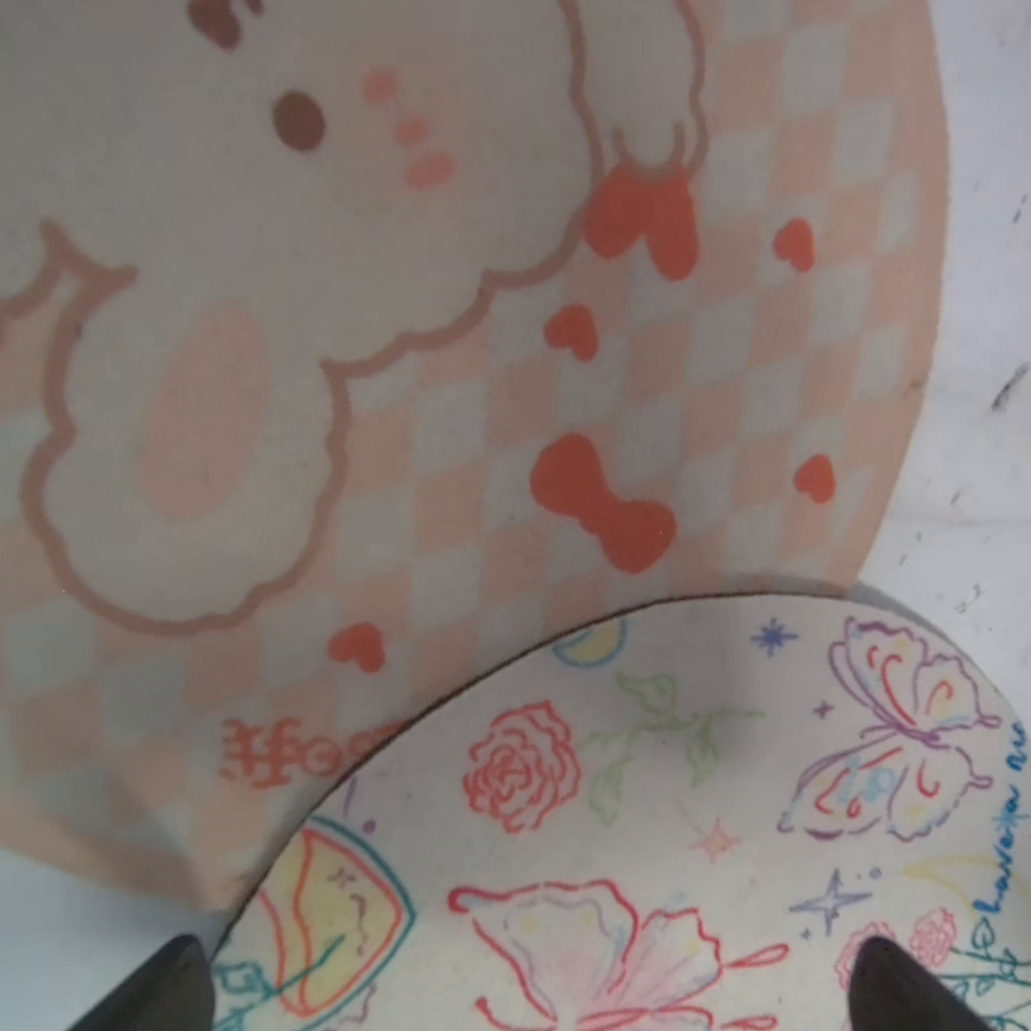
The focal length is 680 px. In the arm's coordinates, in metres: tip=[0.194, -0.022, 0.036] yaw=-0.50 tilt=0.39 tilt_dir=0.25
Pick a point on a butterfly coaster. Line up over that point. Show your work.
Butterfly coaster: at (585, 835)
Spot straight below the gripper: (514, 896)
Gap right in the image ≈ 0.013 m
Gap up in the image ≈ 0.008 m
Image right, in the arm's axes = (cos(yaw), sin(yaw)) = (cos(-0.50), sin(-0.50)) = (0.878, -0.479)
Image up, in the arm's axes = (-sin(yaw), cos(yaw)) = (0.479, 0.878)
Move = gap right × image right + gap up × image up = 0.013 × (0.878, -0.479) + 0.008 × (0.479, 0.878) = (0.015, 0.001) m
Target = tip + move = (0.194, -0.022) + (0.015, 0.001) = (0.209, -0.021) m
Length of the move = √(0.015² + 0.001²) = 0.015 m
Already lined up (within 0.02 m)? 0.015 < 0.02, so yes
